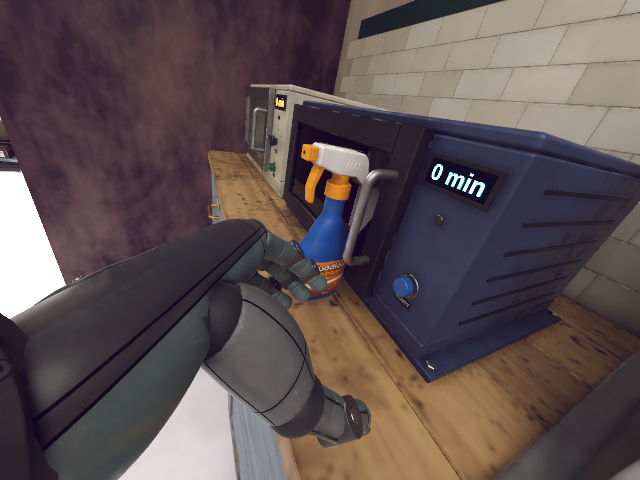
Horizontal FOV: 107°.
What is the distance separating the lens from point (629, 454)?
6.68 inches

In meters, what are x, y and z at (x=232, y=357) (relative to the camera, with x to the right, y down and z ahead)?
(-0.029, 0.039, 0.079)

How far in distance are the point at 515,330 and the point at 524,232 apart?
234 mm

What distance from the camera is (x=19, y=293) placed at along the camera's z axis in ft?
4.232

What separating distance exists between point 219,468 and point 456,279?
109.2 cm

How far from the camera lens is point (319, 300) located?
1.229 ft

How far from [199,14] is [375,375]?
1447mm

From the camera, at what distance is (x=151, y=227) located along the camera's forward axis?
1343mm

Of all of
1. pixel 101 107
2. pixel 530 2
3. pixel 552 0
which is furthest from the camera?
pixel 101 107

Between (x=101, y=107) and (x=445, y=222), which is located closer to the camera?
(x=445, y=222)

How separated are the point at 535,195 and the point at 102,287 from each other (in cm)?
29.5

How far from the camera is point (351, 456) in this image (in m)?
0.209

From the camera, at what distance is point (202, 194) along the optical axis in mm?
1368

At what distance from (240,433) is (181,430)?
1.477 ft

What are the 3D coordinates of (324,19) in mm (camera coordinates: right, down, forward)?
(23, -1106, 1196)

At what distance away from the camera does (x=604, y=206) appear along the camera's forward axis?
303mm

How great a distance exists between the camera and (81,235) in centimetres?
122.4

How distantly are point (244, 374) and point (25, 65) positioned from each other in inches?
59.36

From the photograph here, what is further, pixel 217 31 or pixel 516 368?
pixel 217 31

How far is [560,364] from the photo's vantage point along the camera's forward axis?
355 millimetres

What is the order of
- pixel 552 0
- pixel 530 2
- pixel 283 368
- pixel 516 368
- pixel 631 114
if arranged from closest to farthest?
pixel 283 368 → pixel 516 368 → pixel 631 114 → pixel 552 0 → pixel 530 2

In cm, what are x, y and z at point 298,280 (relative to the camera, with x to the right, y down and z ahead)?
(-2.0, 3.8, 22.6)

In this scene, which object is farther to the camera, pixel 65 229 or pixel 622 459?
pixel 65 229
